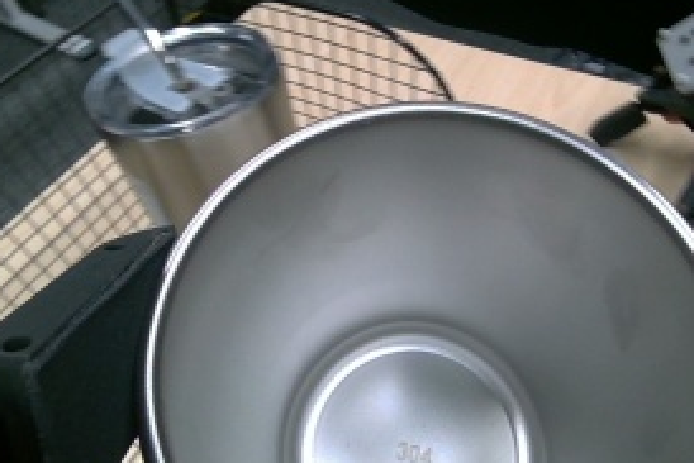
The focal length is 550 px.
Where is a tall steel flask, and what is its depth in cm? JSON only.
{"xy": [183, 132], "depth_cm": 22.3}
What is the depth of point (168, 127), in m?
0.223
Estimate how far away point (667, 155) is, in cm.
44.4
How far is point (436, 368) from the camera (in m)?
0.119
